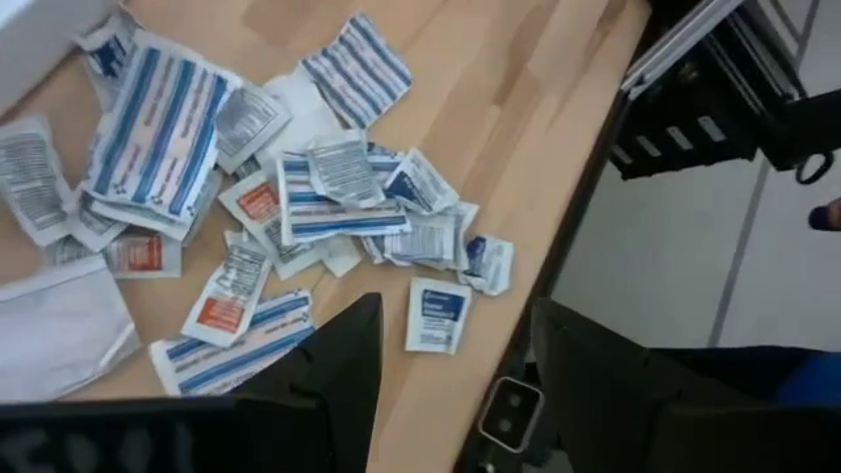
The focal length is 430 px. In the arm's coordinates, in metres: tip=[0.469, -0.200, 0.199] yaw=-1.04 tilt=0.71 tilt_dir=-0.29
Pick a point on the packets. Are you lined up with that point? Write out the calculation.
Packets: pixel (330, 197)
Going straight down, the gripper lands at: (288, 300)
Error right in the image ≈ 0.018 m
Error up in the image ≈ 0.062 m
Image right, in the arm's axes = (cos(yaw), sin(yaw)) = (cos(-1.04), sin(-1.04)) = (0.506, -0.862)
Image up, in the arm's axes = (-sin(yaw), cos(yaw)) = (0.862, 0.506)
Move = error right · image right + error up · image up = 0.018 · (0.506, -0.862) + 0.062 · (0.862, 0.506) = (0.063, 0.016) m
Target = tip + move = (0.469, -0.200) + (0.063, 0.016) = (0.532, -0.184) m
Distance to move = √(0.063² + 0.016²) = 0.065 m
Lined up (within 0.02 m)? 0.065 ≥ 0.02, so no
